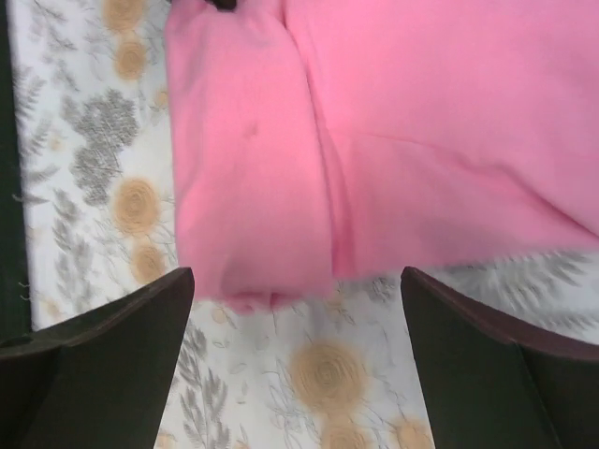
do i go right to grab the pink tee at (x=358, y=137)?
yep

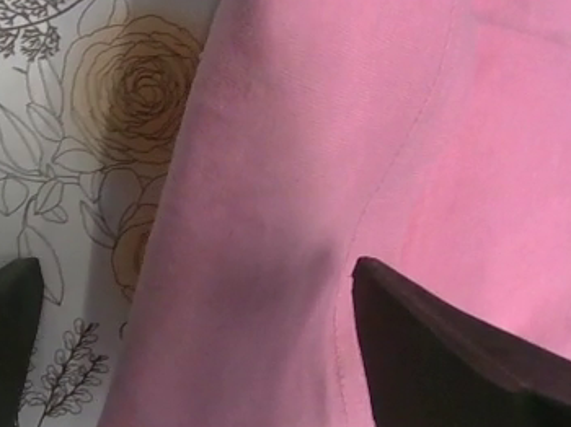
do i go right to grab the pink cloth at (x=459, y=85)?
yep

